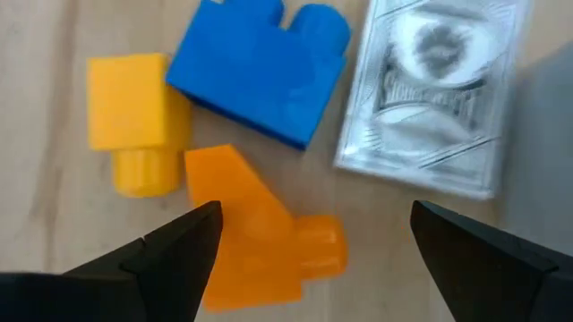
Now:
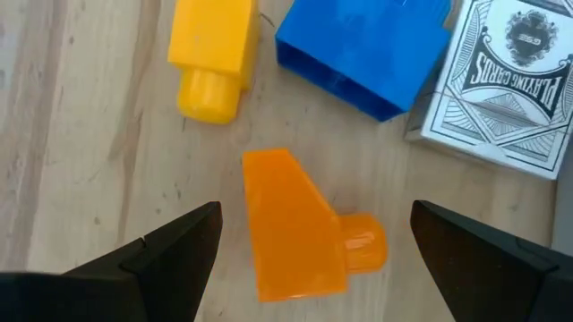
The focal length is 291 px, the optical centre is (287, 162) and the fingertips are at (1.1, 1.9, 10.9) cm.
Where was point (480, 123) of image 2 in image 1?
[399, 146]
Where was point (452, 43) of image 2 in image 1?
[357, 66]
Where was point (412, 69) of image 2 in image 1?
[309, 99]
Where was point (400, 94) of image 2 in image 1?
[301, 125]
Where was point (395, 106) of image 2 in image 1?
[295, 140]
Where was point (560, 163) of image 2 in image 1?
[493, 179]
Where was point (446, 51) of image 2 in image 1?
[350, 75]
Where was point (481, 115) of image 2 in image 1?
[399, 137]
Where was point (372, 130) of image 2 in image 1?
[297, 161]
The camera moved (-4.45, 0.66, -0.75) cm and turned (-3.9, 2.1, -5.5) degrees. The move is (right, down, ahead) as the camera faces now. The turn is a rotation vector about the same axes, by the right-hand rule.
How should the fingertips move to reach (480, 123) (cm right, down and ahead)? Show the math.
Match in image 1: (399, 146)
Lens distortion: small
Corrected for the turn = (399, 146) rotated by (3.9, -2.1, 5.5) degrees = (389, 137)
Parallax in x = 389 - 480 = -91 px
Pixels from centre = 389 - 287 = 102 px
Depth = (focal length * move right - pixels from centre * move ahead) / parallax = (291 * (-4.45) - 102 * (-0.75)) / (-91) = (-1294.95 - (-76.5)) / (-91) = -1218.45 / (-91) = 13.4 cm
Right of the camera = (x - centre x) * depth / focal length = (480 - 287) * 13.4 / 291 = 8.9 cm
Down from the camera = (y - centre y) * depth / focal length = (123 - 162) * 13.4 / 291 = -1.8 cm
From the fingertips = (right, down, depth) - fingertips = (8.9, -1.8, 13.4) - (1.1, 1.9, 10.9) = (7.8, -3.7, 2.5) cm
Between the fingers? no
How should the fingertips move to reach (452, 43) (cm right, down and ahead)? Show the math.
Match in image 1: (357, 66)
Lens distortion: small
Corrected for the turn = (357, 66) rotated by (3.9, -2.1, 5.5) degrees = (357, 51)
Parallax in x = 357 - 452 = -95 px
Pixels from centre = 357 - 287 = 70 px
Depth = (focal length * move right - pixels from centre * move ahead) / parallax = (291 * (-4.45) - 70 * (-0.75)) / (-95) = (-1294.95 - (-52.5)) / (-95) = -1242.45 / (-95) = 13.1 cm
Right of the camera: about 7.5 cm
Down from the camera: about -5.5 cm
From the fingertips = (right, down, depth) - fingertips = (7.5, -5.5, 13.1) - (1.1, 1.9, 10.9) = (6.4, -7.4, 2.2) cm
Between the fingers? no
